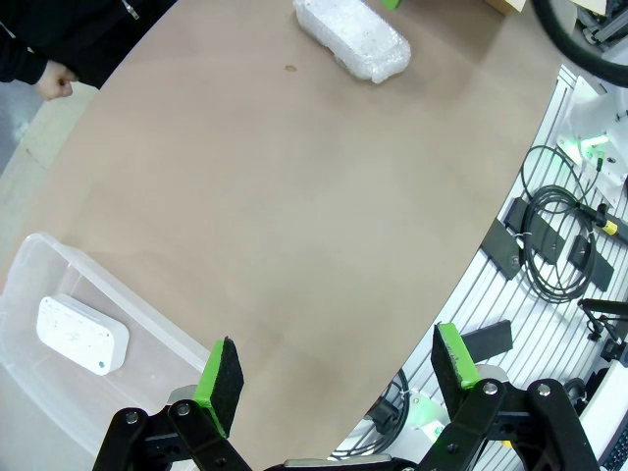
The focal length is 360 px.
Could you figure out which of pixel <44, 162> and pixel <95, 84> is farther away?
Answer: That would be pixel <44, 162>.
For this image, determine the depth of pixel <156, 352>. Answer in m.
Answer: 0.437 meters from the camera.
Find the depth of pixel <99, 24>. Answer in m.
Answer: Its depth is about 0.452 meters.
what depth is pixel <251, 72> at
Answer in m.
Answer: It's about 0.459 meters away.
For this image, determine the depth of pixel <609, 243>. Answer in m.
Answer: 0.623 meters from the camera.
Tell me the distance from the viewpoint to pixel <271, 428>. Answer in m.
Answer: That's 0.441 meters.
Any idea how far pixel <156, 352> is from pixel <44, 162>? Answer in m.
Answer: The distance is about 1.400 meters.
